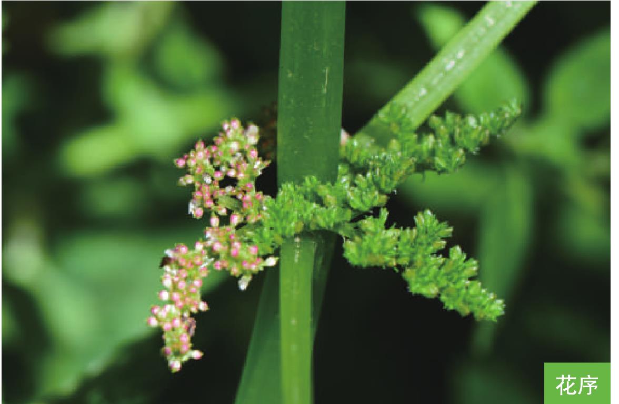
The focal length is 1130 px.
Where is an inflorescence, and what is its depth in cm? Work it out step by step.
Pixel: (324, 210)
Edges: (166, 253), (516, 118)
Span in the image = sqrt((516 - 166)**2 + (253 - 118)**2) = 375 px
True span ~ 2.8 cm
Distance = focal length * true span / span in the image = 1130 * 2.8 / 375 = 8.4 cm
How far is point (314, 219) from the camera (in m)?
0.083
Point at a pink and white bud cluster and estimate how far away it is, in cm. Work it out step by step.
Pixel: (221, 238)
Edges: (172, 371), (250, 124)
Span in the image = sqrt((250 - 172)**2 + (371 - 124)**2) = 259 px
True span ~ 1.9 cm
Distance = focal length * true span / span in the image = 1130 * 1.9 / 259 = 8.3 cm
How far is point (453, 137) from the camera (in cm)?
8.8
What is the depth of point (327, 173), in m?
0.085
